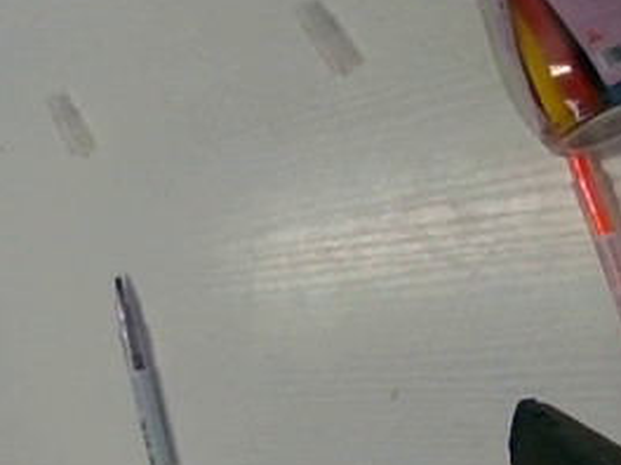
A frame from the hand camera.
[INFO] far object the point at (76, 339) vs the point at (306, 240): point at (76, 339)
[INFO] the point at (90, 97) camera distance (cm): 44.0
[INFO] the point at (394, 329) or the point at (85, 172) in front: point at (394, 329)
[INFO] deeper object, the point at (224, 304) vs the point at (516, 287): point at (224, 304)
[INFO] straight-line distance the point at (76, 339) to the point at (516, 287) (cm): 22.2
